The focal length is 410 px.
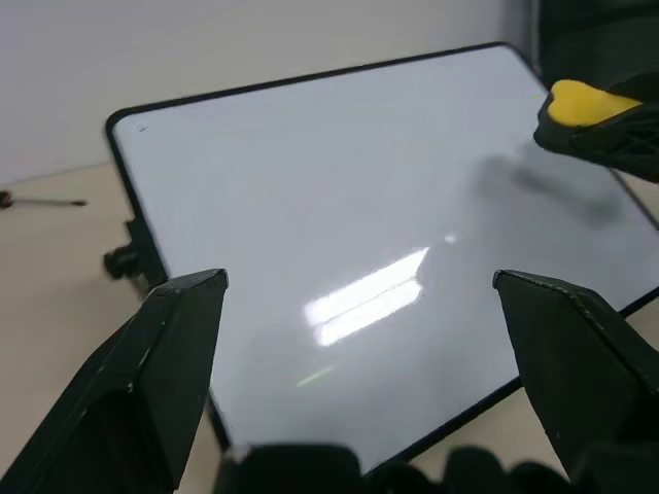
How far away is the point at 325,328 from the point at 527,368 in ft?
0.344

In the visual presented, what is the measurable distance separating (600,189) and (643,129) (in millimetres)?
115

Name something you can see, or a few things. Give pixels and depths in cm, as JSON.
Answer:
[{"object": "eraser", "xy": [582, 102], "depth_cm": 19.9}]

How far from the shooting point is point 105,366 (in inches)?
2.41

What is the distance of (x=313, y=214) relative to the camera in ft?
0.674

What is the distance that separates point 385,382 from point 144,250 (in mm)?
121

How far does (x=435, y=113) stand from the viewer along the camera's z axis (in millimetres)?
264

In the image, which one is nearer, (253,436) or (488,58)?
(253,436)

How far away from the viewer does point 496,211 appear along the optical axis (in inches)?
9.54

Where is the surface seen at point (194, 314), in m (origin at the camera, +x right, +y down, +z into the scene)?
(-0.027, 0.013, 0.080)

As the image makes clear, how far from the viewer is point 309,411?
16.7 centimetres

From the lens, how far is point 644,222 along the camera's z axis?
0.279m

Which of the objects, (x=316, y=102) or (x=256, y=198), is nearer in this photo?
(x=256, y=198)

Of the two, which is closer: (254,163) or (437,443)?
(437,443)

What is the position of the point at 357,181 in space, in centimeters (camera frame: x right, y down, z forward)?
(1.6, -3.9, 22.2)

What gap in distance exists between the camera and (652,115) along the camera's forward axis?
0.572ft

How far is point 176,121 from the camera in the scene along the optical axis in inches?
8.17

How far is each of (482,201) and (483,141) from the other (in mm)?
50
